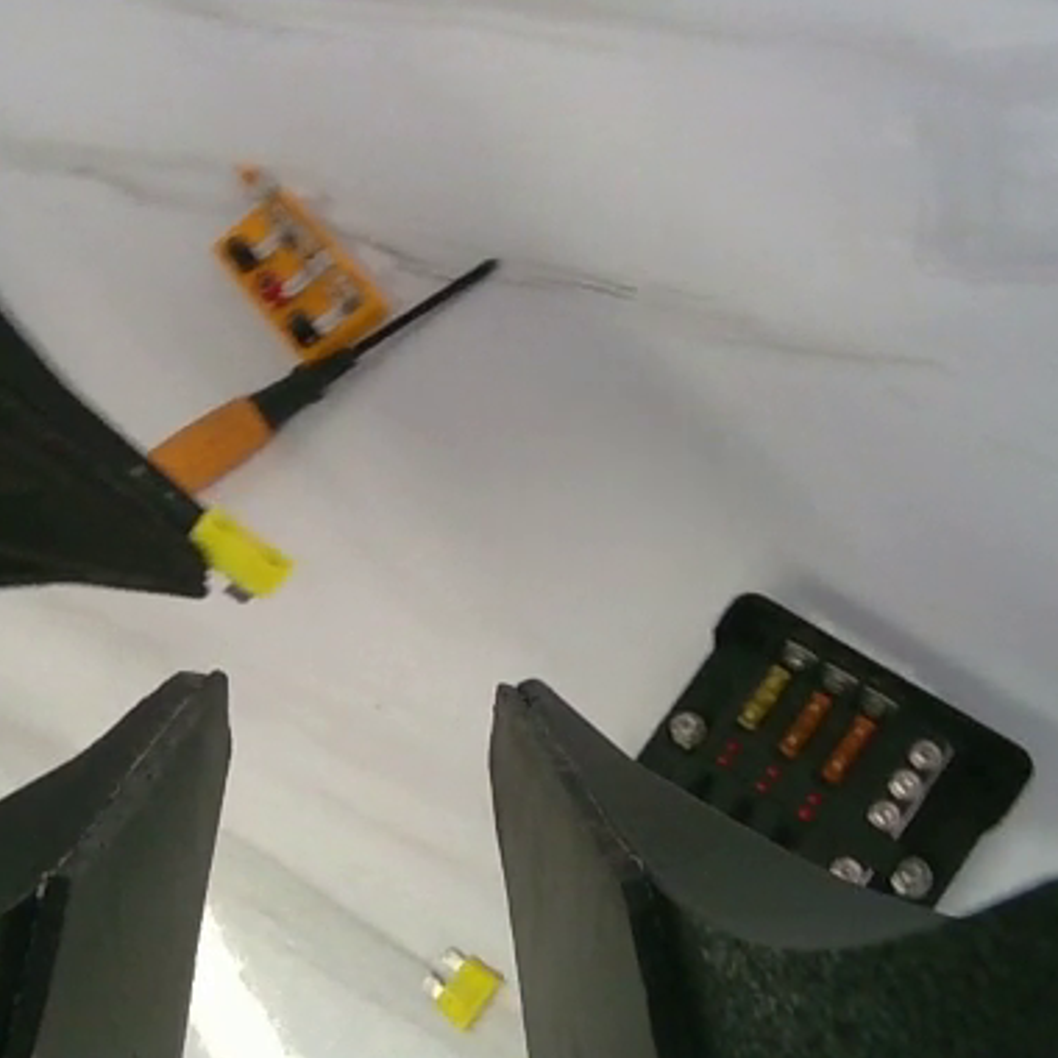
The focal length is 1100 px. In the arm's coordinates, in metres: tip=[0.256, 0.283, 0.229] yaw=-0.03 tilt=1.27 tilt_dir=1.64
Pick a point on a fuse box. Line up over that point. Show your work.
Fuse box: at (836, 741)
Where the gripper would land: (569, 868)
Gap right in the image ≈ 0.080 m
Gap up in the image ≈ 0.028 m
Image right, in the arm's axes = (cos(yaw), sin(yaw)) = (cos(-0.03), sin(-0.03)) = (1.000, -0.030)
Image up, in the arm's axes = (-sin(yaw), cos(yaw)) = (0.030, 1.000)
Move = gap right × image right + gap up × image up = 0.080 × (1.000, -0.030) + 0.028 × (0.030, 1.000) = (0.081, 0.026) m
Target = tip + move = (0.256, 0.283) + (0.081, 0.026) = (0.337, 0.309) m
Distance to move = √(0.081² + 0.026²) = 0.085 m
Already lined up (within 0.02 m)? 0.085 ≥ 0.02, so no
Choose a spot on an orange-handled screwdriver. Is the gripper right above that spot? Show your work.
Orange-handled screwdriver: at (288, 393)
Where the gripper would land: (569, 868)
Gap right in the image ≈ -0.092 m
Gap up in the image ≈ 0.174 m
Image right, in the arm's axes = (cos(yaw), sin(yaw)) = (cos(-0.03), sin(-0.03)) = (1.000, -0.030)
Image up, in the arm's axes = (-sin(yaw), cos(yaw)) = (0.030, 1.000)
Move = gap right × image right + gap up × image up = -0.092 × (1.000, -0.030) + 0.174 × (0.030, 1.000) = (-0.087, 0.177) m
Target = tip + move = (0.256, 0.283) + (-0.087, 0.177) = (0.169, 0.460) m
Distance to move = √((-0.087)² + 0.177²) = 0.197 m
Lined up (within 0.02 m)? 0.197 ≥ 0.02, so no
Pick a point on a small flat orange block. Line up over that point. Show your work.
Small flat orange block: at (279, 265)
Where the gripper would land: (569, 868)
Gap right in the image ≈ -0.098 m
Gap up in the image ≈ 0.236 m
Image right, in the arm's axes = (cos(yaw), sin(yaw)) = (cos(-0.03), sin(-0.03)) = (1.000, -0.030)
Image up, in the arm's axes = (-sin(yaw), cos(yaw)) = (0.030, 1.000)
Move = gap right × image right + gap up × image up = -0.098 × (1.000, -0.030) + 0.236 × (0.030, 1.000) = (-0.091, 0.239) m
Target = tip + move = (0.256, 0.283) + (-0.091, 0.239) = (0.165, 0.522) m
Distance to move = √((-0.091)² + 0.239²) = 0.256 m
Already lined up (within 0.02 m)? 0.256 ≥ 0.02, so no
